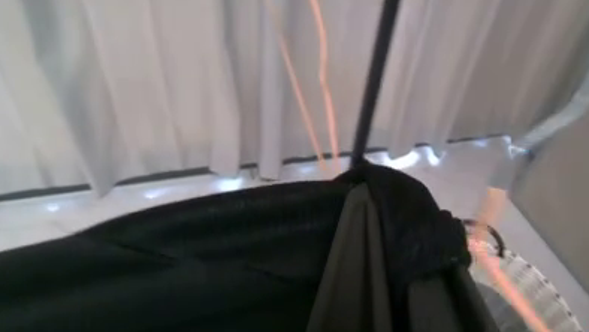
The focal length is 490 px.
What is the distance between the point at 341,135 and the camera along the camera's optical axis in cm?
179.1

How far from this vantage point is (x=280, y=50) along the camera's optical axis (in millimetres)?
1410

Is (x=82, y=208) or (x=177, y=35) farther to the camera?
(x=82, y=208)

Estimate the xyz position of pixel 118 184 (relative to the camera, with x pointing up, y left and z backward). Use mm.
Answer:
(-65, 569, -1656)

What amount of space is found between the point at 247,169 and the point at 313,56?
0.47 m

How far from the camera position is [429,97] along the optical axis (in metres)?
1.72

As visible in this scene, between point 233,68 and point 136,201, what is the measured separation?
0.53m

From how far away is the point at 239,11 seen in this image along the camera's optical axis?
1356mm

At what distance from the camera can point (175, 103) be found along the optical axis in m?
1.55

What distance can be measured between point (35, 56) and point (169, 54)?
12.95 inches

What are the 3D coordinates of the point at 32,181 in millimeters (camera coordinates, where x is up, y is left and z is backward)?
(-53, 809, -1591)

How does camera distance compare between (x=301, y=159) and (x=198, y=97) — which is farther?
(x=301, y=159)

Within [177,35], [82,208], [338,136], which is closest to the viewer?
[177,35]

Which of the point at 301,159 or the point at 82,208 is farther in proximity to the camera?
the point at 301,159

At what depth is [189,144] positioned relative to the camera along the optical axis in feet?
5.45

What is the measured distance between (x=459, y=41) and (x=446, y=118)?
30.1cm

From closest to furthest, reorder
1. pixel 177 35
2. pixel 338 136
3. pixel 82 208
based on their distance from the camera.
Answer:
pixel 177 35 → pixel 82 208 → pixel 338 136

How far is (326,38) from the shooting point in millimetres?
1484

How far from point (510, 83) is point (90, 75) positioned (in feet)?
4.67

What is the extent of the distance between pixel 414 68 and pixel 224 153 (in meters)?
0.68

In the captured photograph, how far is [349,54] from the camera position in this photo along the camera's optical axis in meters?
1.54

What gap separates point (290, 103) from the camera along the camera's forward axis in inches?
63.40

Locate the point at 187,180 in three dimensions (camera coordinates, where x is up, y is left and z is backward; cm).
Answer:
(-5.2, 35.6, -169.5)
